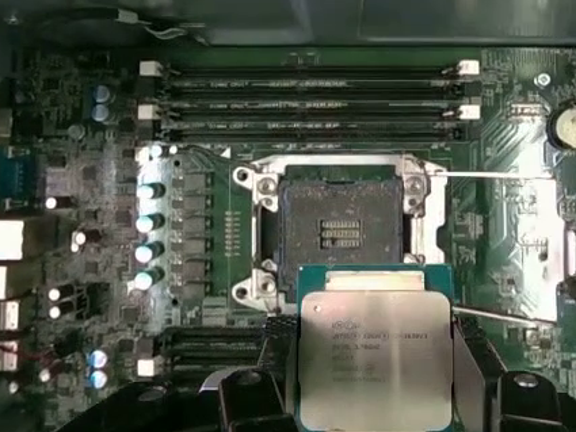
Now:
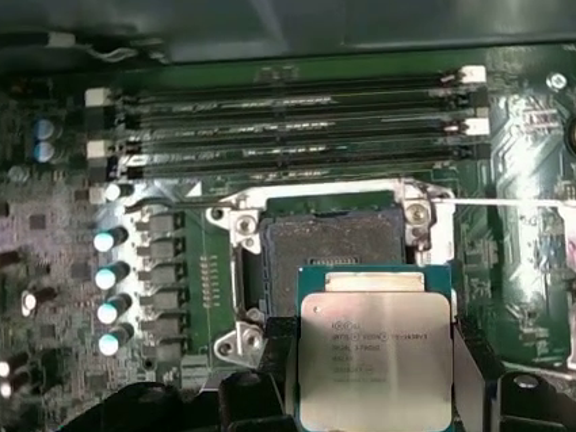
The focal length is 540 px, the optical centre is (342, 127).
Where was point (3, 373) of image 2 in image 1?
[54, 297]
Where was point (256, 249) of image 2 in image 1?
[274, 208]
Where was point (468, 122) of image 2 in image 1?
[462, 108]
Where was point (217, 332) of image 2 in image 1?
[235, 278]
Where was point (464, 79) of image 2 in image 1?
[460, 71]
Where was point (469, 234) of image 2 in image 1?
[459, 208]
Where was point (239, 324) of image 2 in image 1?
[255, 271]
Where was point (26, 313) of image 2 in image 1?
[75, 249]
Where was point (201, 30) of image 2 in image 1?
[243, 14]
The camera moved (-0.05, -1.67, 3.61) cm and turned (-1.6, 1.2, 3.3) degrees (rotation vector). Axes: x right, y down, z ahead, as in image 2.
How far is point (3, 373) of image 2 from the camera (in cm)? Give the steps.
Same point in image 1: (54, 297)
Lens distortion: too large to triangulate
Depth ~ 20.7 cm
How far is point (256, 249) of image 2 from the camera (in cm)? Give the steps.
Same point in image 1: (274, 208)
Lens distortion: small
Without the rotation = (274, 208) rotated by (1.6, -1.2, -3.3) degrees = (267, 197)
Shift in y = 197 - 249 = -52 px
Pixels from centre = 197 - 127 = 70 px
Depth = (focal length * move down - pixels from centre * move ahead) / shift = (540 * (-1.67) - 70 * 3.61) / (-52) = (-901.8 - 252.7) / (-52) = -1154.5 / (-52) = 22.2 cm
